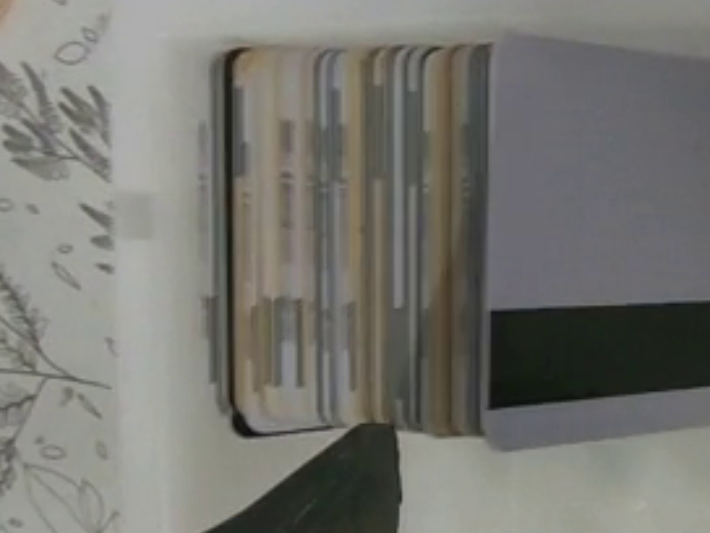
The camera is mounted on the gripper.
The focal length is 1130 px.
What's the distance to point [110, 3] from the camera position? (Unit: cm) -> About 26.9 cm
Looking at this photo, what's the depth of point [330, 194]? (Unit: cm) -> About 16.0 cm
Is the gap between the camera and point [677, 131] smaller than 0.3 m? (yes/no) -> Yes
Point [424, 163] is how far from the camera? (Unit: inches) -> About 6.0 in
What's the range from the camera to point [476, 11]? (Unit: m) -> About 0.227 m
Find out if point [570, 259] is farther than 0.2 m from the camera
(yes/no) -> No
